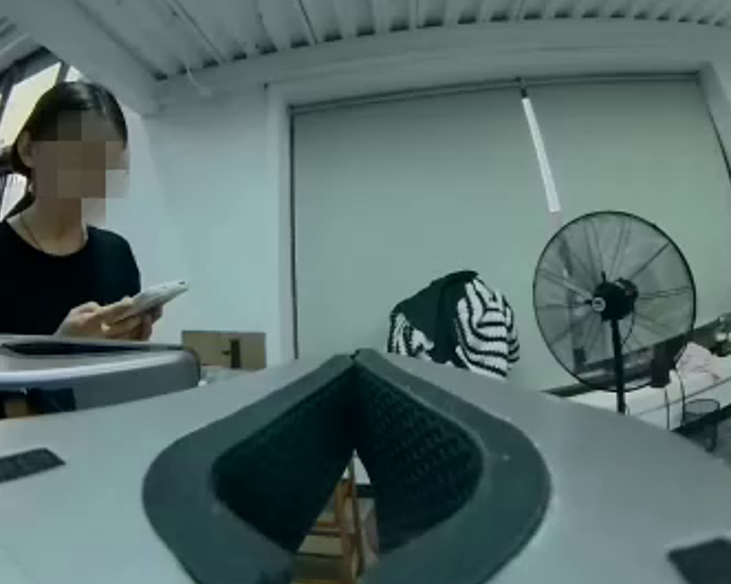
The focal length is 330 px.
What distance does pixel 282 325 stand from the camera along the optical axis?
1.960 meters

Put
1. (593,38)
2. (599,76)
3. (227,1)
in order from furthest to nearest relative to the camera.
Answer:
(599,76)
(593,38)
(227,1)

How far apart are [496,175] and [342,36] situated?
1395 millimetres

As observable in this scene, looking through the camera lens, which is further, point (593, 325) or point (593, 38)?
point (593, 38)

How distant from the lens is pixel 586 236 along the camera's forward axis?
1286mm

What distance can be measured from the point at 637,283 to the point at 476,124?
4.570 ft

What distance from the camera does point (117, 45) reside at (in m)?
1.457

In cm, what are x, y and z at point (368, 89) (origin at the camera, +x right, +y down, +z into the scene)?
(3.1, -137.0, 196.3)

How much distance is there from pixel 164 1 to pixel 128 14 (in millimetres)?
274

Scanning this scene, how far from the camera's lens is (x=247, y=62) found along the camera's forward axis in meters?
1.843

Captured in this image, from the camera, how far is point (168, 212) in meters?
2.013

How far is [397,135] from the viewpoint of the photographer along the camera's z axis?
2.017 m

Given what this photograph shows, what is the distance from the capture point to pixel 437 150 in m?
1.986

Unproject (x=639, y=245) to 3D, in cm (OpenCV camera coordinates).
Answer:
(110.4, -11.7, 112.6)

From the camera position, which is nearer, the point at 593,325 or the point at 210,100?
the point at 593,325

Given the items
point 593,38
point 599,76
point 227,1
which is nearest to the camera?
point 227,1

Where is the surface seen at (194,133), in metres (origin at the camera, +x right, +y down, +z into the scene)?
(-1.240, -1.074, 1.996)

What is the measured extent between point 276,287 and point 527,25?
2.379 m

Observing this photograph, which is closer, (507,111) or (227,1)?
(227,1)

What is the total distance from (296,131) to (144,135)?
1.240 metres

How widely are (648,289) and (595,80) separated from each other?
172.8 cm

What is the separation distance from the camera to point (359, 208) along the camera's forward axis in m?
2.057

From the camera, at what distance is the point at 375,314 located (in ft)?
6.736
